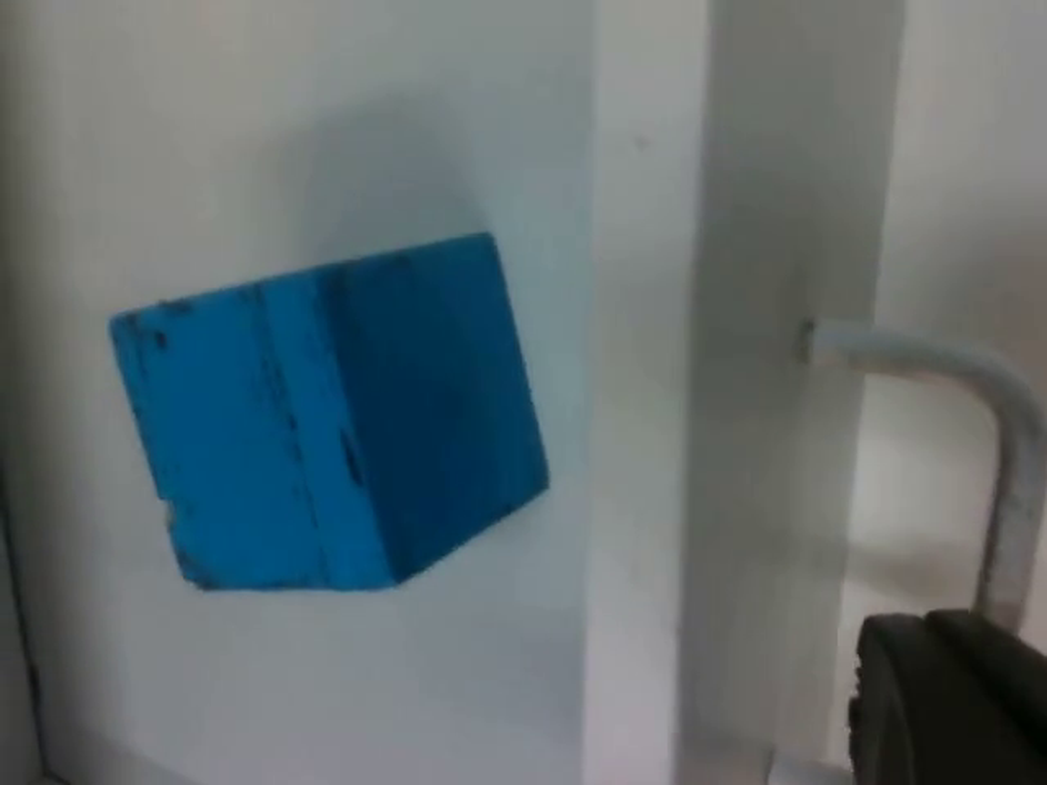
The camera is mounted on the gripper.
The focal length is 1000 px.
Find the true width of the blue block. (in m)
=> Approx. 0.070 meters.
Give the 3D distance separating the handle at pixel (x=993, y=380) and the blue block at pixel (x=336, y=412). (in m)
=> Approx. 0.095 meters.
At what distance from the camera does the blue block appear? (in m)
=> Approx. 0.155 meters.
